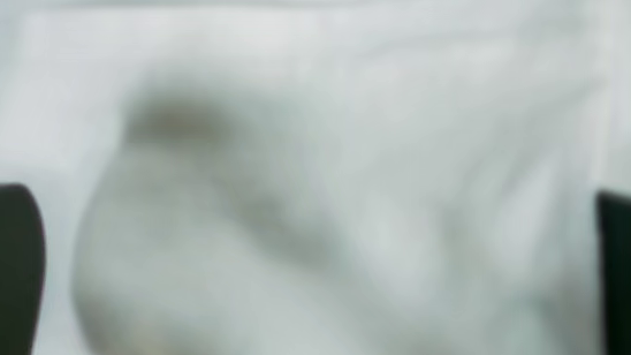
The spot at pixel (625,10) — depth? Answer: 123 mm
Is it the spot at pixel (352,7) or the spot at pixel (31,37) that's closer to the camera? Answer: the spot at pixel (352,7)
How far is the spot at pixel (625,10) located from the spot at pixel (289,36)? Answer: 65 mm
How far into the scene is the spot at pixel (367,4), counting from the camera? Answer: 139 mm
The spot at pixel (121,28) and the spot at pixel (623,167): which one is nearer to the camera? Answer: the spot at pixel (623,167)
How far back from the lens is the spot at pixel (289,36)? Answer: 141 mm
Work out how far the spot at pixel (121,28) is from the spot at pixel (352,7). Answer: 55 mm
